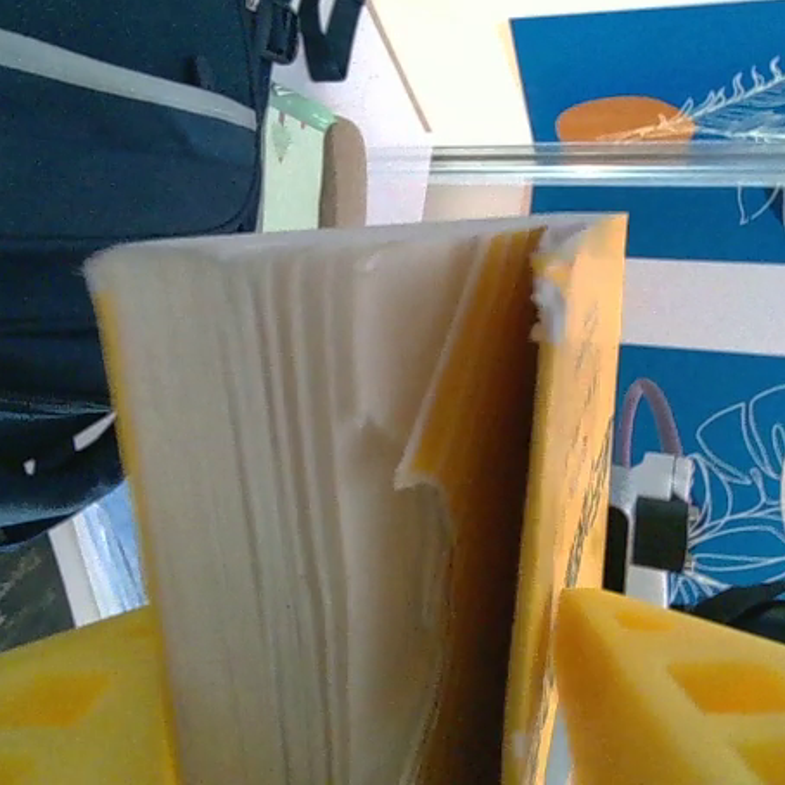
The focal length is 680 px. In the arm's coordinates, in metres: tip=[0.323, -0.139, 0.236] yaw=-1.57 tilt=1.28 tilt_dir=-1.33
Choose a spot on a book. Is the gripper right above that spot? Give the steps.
Book: pixel (367, 414)
Spot straight below the gripper: left of the image
Gap right in the image ≈ -0.028 m (as if seen from straight overhead; perspective puts the point's pixel right of the landing spot)
Gap up in the image ≈ 0.038 m
Image right, in the arm's axes = (cos(yaw), sin(yaw)) = (cos(-1.57), sin(-1.57)) = (0.001, -1.000)
Image up, in the arm's axes = (-sin(yaw), cos(yaw)) = (1.000, 0.001)
Move = gap right · image right + gap up · image up = -0.028 · (0.001, -1.000) + 0.038 · (1.000, 0.001) = (0.038, 0.028) m
Target = tip + move = (0.323, -0.139) + (0.038, 0.028) = (0.361, -0.111) m
Distance to move = √(0.038² + 0.028²) = 0.047 m
Lined up (within 0.02 m)? 0.047 ≥ 0.02, so no
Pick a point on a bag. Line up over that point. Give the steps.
Bag: pixel (37, 111)
Spot straight below the gripper: left of the image
Gap right in the image ≈ 0.097 m
Gap up in the image ≈ 0.089 m
Image right, in the arm's axes = (cos(yaw), sin(yaw)) = (cos(-1.57), sin(-1.57)) = (0.001, -1.000)
Image up, in the arm's axes = (-sin(yaw), cos(yaw)) = (1.000, 0.001)
Move = gap right · image right + gap up · image up = 0.097 · (0.001, -1.000) + 0.089 · (1.000, 0.001) = (0.089, -0.097) m
Target = tip + move = (0.323, -0.139) + (0.089, -0.097) = (0.412, -0.236) m
Distance to move = √(0.089² + (-0.097)²) = 0.132 m
Lined up to begin with (within 0.02 m)? 0.132 ≥ 0.02, so no
